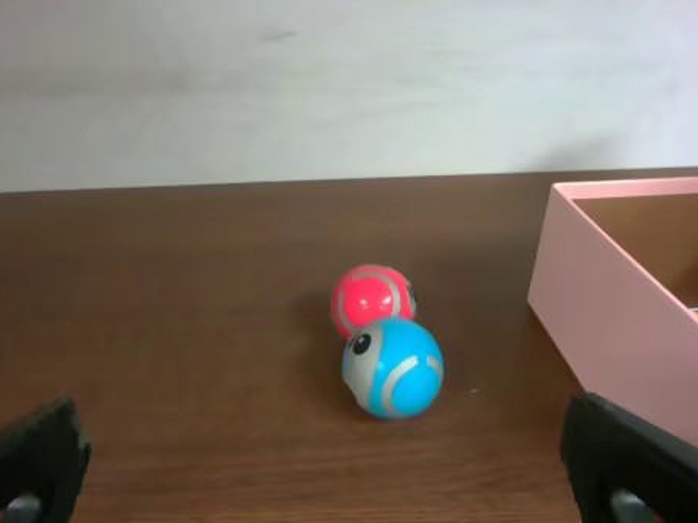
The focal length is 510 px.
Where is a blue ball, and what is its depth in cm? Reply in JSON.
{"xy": [391, 362], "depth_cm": 27.5}
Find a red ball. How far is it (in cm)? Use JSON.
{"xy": [374, 297], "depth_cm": 32.9}
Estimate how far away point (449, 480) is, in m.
0.268
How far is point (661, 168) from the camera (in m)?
0.626
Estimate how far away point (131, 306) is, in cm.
41.2
